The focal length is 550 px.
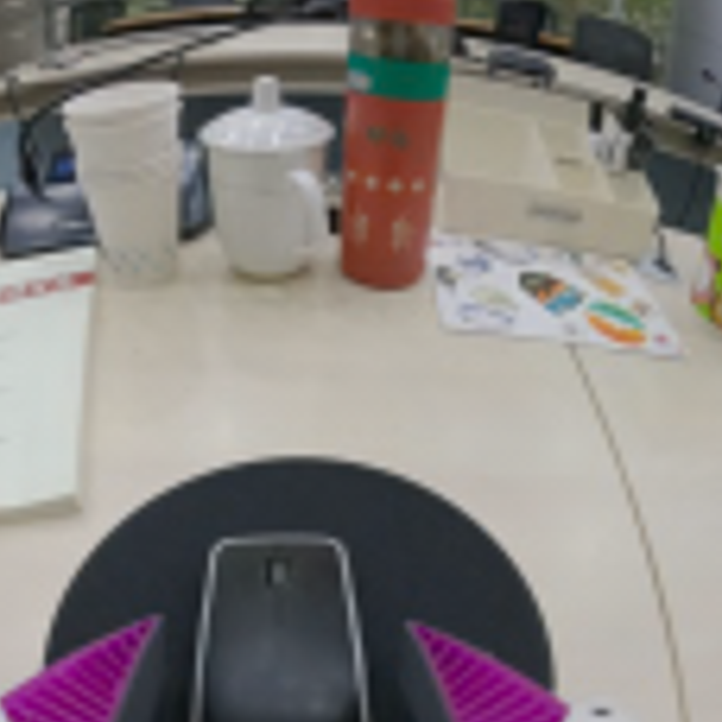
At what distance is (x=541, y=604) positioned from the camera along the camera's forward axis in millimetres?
226

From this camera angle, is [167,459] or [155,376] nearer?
[167,459]

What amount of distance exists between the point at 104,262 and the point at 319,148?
0.666 ft

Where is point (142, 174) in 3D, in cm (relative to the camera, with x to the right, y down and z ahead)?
(-13.9, -12.7, 33.1)

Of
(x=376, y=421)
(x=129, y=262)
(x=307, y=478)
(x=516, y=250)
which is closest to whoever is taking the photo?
(x=307, y=478)

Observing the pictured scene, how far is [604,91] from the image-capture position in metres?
1.42

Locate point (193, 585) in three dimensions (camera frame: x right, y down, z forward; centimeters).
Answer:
(-7.0, 9.4, 21.3)

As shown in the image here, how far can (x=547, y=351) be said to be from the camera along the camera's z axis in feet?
1.21

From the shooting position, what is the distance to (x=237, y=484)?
0.26 metres

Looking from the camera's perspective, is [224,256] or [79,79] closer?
[224,256]

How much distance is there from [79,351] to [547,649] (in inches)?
12.09

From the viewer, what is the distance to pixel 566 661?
0.20 m

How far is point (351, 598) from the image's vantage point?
0.20 meters

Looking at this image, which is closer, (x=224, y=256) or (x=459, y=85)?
(x=224, y=256)

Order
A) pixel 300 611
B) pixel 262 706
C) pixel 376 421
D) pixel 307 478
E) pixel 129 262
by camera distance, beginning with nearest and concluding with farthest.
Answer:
pixel 262 706, pixel 300 611, pixel 307 478, pixel 376 421, pixel 129 262

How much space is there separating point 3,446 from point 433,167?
316 millimetres

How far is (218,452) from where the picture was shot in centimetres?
27.7

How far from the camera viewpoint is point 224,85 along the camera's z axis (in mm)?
1378

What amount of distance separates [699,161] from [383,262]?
5.550 ft

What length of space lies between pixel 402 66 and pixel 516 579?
0.949ft

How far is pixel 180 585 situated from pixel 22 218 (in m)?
0.39

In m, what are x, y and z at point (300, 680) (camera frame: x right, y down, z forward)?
(-0.019, 0.113, 0.172)

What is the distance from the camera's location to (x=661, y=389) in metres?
0.35
